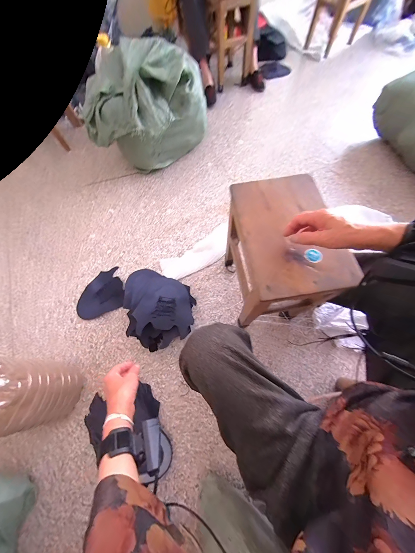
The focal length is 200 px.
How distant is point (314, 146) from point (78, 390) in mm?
1625

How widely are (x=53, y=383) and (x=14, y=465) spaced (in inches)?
12.97

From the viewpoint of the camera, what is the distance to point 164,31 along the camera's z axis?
161.8 centimetres

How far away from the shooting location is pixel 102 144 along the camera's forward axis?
954mm

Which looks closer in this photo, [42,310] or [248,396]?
[248,396]

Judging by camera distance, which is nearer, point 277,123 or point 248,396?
point 248,396

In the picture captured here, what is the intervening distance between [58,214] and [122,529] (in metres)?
1.226

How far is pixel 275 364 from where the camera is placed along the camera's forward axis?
29.30 inches

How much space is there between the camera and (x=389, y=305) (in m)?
0.401

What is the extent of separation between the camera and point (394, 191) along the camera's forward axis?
100.4 centimetres

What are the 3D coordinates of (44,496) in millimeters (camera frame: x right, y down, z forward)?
(-495, 670, 610)

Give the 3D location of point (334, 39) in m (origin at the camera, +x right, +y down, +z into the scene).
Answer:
(1.061, -1.977, 1.684)

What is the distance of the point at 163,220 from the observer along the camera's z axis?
1.015 meters

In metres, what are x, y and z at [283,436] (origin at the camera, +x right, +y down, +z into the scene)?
(0.120, 0.252, 0.317)

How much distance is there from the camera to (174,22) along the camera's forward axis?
1.516 metres

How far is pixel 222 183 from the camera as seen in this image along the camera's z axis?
1.083 meters

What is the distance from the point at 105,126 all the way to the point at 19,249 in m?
0.707

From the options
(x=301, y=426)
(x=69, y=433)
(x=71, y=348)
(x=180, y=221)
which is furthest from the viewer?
(x=180, y=221)

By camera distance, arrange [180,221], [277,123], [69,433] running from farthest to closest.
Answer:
1. [277,123]
2. [180,221]
3. [69,433]

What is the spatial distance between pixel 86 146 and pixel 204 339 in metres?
1.503

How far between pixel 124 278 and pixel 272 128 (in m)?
1.254

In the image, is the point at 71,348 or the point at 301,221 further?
the point at 71,348

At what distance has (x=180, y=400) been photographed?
71.4 centimetres
